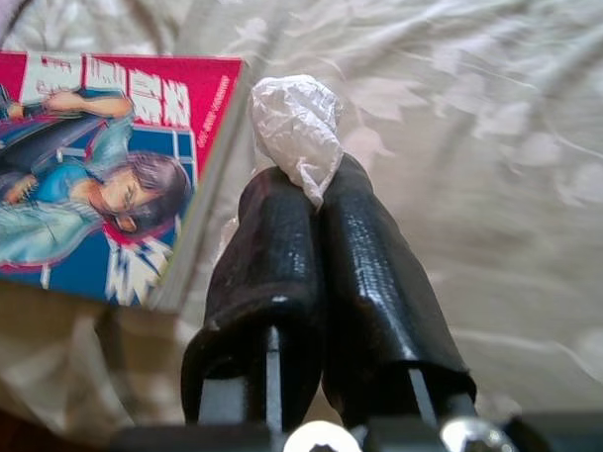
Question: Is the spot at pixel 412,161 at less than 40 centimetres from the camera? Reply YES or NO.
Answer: YES

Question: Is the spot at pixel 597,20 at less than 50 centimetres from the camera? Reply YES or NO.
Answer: YES

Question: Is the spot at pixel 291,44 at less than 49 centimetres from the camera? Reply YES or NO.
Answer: YES

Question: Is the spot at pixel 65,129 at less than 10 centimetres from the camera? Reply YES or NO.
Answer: NO

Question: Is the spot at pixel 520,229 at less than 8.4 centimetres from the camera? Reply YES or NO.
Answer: NO

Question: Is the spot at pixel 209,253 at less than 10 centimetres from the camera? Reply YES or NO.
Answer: NO

